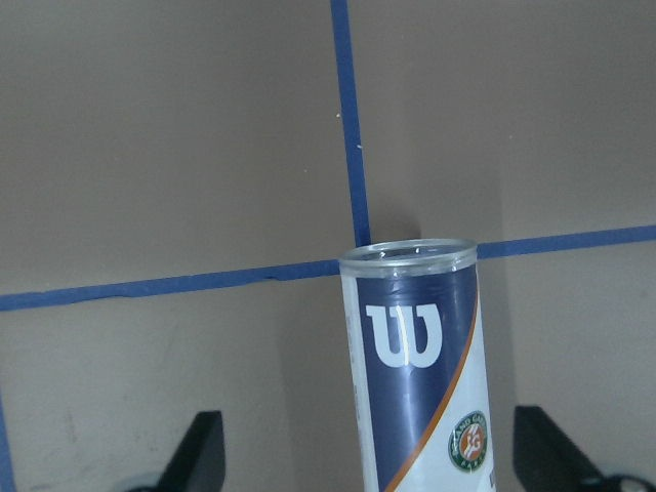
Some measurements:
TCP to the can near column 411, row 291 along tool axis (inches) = 3
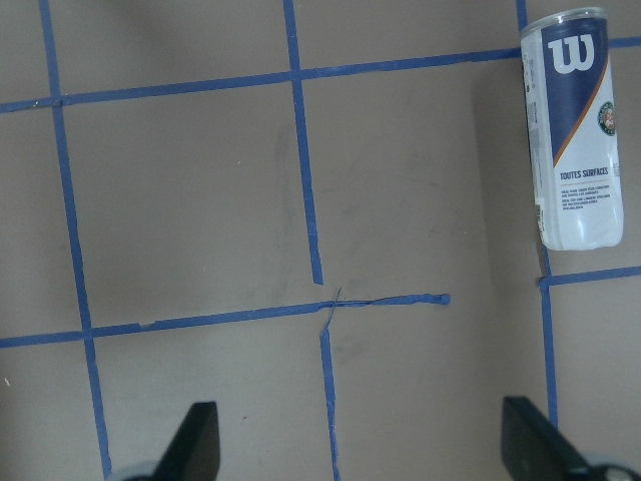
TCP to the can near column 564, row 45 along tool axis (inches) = 11
